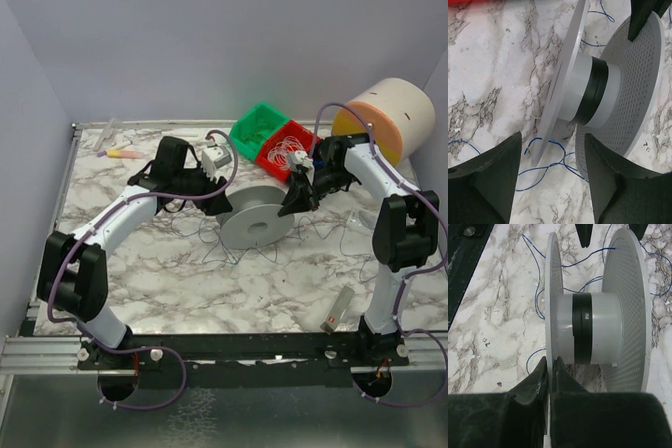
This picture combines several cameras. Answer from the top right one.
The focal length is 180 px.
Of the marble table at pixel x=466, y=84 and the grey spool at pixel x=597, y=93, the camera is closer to the grey spool.
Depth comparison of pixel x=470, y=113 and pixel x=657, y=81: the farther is pixel x=470, y=113.
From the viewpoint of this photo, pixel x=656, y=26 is fifteen centimetres away.
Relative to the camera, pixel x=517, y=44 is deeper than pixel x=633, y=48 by fourteen centimetres.
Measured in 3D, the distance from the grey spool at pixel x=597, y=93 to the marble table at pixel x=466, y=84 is twenty-one centimetres.
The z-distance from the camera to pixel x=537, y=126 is thirty centimetres.
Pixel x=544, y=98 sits thirty-one centimetres from the camera.
